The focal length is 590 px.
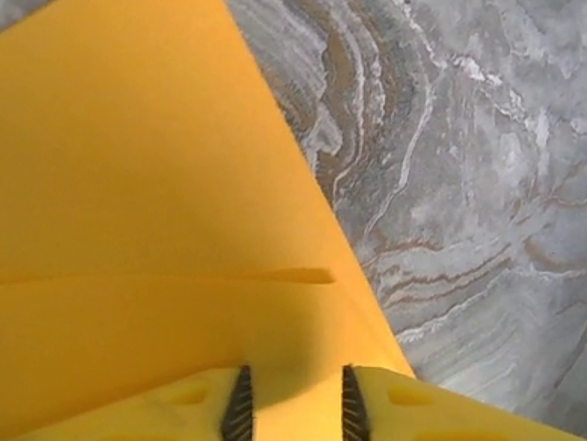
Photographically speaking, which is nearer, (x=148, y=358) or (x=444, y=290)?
(x=148, y=358)

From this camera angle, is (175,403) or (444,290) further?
(444,290)

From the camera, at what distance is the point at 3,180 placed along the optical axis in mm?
66

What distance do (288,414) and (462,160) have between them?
0.06 m

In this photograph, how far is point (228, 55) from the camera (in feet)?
0.27

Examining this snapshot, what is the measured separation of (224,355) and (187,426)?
21mm

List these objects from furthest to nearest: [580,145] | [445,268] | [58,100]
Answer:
1. [580,145]
2. [445,268]
3. [58,100]

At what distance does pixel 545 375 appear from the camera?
6.46 inches

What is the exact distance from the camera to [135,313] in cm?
8.0

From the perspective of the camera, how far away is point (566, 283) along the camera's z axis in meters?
0.16

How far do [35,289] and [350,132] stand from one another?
0.06 meters

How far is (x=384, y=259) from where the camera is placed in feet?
0.37

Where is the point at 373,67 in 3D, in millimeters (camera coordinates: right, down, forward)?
(14, -27, 102)

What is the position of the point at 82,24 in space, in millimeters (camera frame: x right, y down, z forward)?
(-25, -23, 68)

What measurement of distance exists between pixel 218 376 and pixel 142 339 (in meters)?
0.01

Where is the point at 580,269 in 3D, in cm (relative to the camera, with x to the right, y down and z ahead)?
(8.0, 1.4, 16.6)

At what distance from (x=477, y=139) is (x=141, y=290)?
0.259ft

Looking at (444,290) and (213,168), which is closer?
(213,168)

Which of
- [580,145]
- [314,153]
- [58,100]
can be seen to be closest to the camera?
[58,100]

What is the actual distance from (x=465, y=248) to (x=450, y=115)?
3.0 centimetres

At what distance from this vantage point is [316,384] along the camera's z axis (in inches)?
4.14

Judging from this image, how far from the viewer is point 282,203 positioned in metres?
0.09

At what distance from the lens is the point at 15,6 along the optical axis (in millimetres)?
65
